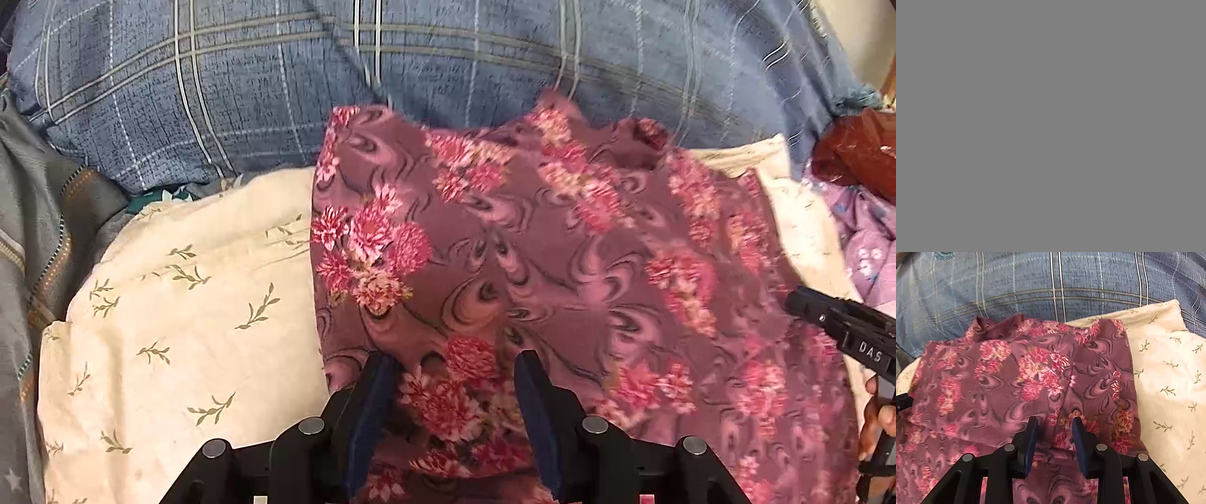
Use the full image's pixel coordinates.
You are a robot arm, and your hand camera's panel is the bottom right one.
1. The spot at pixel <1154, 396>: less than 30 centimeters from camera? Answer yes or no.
yes
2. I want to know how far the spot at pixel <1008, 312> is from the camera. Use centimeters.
Somewhere near 21.5 centimeters.
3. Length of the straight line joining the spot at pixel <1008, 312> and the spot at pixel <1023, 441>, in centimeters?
Approximately 20.9 centimeters.
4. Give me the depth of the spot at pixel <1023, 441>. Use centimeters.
The depth is 8.1 centimeters.
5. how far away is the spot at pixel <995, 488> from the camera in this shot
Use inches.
Around 1.7 inches.
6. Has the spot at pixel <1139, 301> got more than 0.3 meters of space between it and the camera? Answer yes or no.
no
